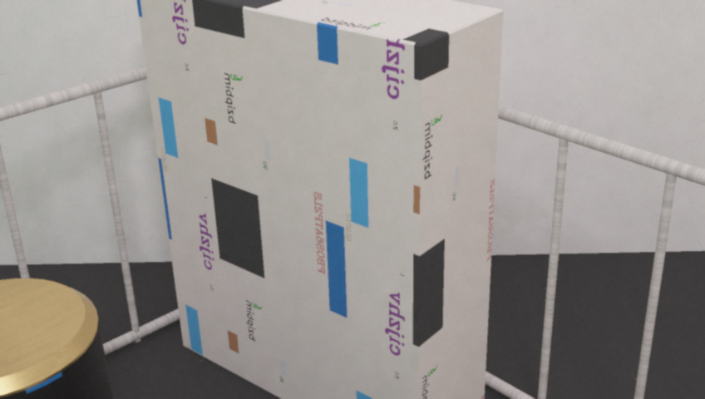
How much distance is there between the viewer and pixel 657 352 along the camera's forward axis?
48.8 centimetres

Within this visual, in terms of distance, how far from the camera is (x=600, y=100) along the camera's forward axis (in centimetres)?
53.5

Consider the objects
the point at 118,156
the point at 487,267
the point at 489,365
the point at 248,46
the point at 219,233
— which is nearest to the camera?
the point at 248,46

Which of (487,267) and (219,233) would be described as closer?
(487,267)

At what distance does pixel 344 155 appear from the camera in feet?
1.21

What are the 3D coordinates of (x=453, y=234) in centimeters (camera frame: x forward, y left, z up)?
(37.8, -4.2, -1.5)

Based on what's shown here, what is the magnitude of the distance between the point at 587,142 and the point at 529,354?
0.16 m

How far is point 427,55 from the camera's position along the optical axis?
327 millimetres

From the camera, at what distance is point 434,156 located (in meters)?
0.35

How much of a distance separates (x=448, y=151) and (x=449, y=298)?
70 mm

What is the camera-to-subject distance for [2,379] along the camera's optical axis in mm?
306

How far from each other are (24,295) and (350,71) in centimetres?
15.2

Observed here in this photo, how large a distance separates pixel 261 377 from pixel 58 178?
193mm

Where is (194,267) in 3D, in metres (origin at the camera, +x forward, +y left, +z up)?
(0.468, 0.081, -0.035)

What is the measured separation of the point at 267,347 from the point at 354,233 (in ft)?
0.34

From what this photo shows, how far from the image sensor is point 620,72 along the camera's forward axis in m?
0.53

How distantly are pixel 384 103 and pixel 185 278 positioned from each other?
0.600 ft

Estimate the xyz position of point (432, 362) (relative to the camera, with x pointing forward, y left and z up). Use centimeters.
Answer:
(39.5, -3.5, -7.0)

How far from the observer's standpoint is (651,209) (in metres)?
0.57

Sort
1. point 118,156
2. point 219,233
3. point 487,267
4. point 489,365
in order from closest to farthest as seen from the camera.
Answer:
1. point 487,267
2. point 219,233
3. point 489,365
4. point 118,156

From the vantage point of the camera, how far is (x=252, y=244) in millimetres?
429

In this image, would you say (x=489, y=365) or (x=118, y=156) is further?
(x=118, y=156)

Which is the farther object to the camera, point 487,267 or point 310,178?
point 487,267
